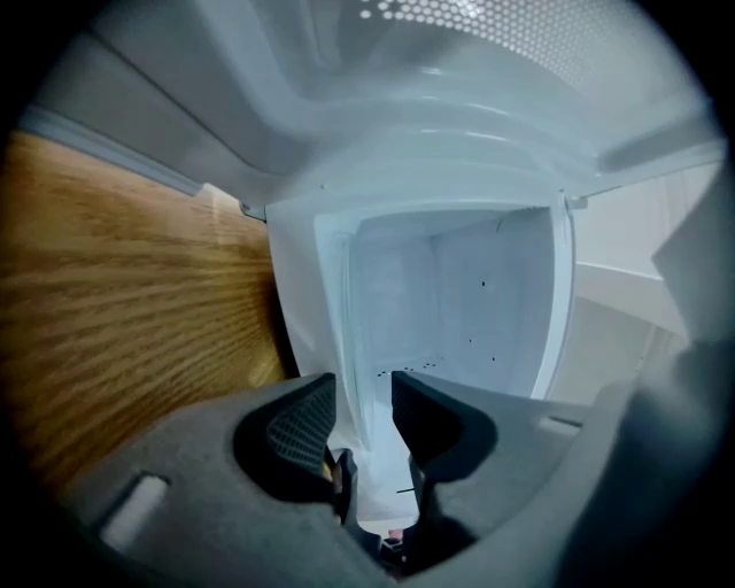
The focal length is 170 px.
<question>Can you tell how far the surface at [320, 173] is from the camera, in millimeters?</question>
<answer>65 millimeters</answer>
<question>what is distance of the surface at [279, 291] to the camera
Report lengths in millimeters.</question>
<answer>90 millimeters</answer>
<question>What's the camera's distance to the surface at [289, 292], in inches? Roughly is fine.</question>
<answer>4 inches</answer>
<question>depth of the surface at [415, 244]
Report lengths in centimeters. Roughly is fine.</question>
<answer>33 centimeters</answer>
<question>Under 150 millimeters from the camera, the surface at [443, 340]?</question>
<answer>No</answer>
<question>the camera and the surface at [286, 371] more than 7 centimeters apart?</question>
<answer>Yes</answer>
